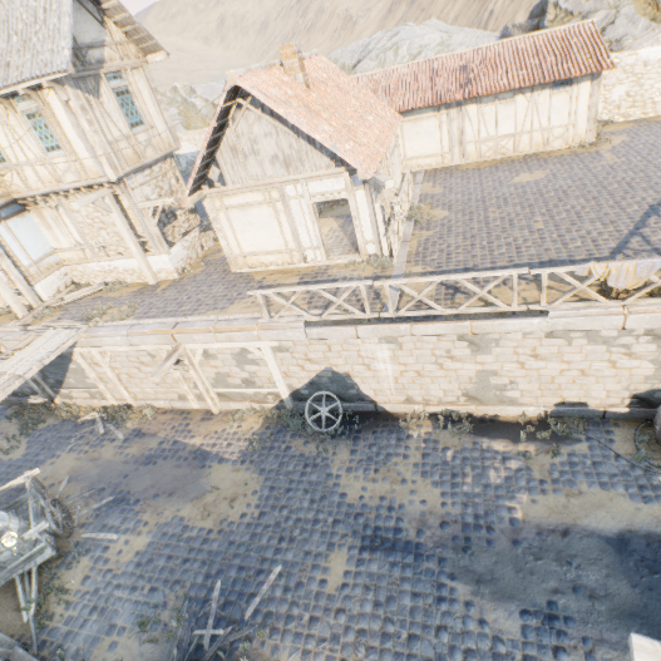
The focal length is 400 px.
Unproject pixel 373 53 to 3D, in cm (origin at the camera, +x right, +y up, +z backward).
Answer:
(319, 2049, -2855)

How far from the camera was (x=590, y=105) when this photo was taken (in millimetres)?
16222

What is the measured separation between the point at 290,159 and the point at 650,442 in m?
12.0

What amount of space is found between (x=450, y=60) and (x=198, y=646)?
23.3m

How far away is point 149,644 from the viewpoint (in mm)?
8891

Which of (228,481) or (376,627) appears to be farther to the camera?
(228,481)

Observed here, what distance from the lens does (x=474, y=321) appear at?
9.41m

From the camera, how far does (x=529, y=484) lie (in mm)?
9391

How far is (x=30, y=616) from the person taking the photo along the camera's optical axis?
383 inches

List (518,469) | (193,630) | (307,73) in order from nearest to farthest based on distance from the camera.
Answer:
(193,630) < (518,469) < (307,73)

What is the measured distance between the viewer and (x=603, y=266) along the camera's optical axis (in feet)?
26.2

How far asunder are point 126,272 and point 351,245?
9095 millimetres

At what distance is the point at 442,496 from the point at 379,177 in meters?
8.26

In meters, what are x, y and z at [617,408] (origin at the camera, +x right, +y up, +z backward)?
(7.31, -1.96, -9.96)

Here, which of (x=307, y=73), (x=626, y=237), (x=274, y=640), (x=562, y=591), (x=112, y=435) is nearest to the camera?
(x=562, y=591)

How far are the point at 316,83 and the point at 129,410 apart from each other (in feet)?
43.1

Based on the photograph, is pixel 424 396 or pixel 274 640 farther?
pixel 424 396

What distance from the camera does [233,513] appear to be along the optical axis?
35.5ft

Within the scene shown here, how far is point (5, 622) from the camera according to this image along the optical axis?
33.1 ft

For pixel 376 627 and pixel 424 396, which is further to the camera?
pixel 424 396

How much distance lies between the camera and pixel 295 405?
1301cm

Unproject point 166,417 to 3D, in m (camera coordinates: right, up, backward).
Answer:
(-5.73, -3.00, -14.54)

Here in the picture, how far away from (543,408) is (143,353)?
39.9ft
